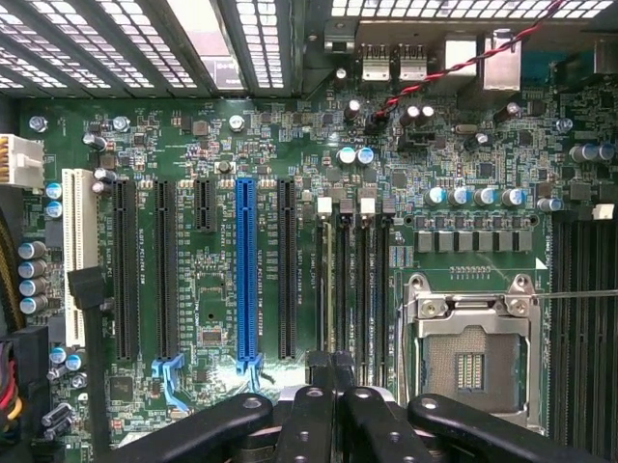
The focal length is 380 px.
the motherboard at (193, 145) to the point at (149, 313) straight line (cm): 9
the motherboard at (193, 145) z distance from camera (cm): 19
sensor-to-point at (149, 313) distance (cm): 20
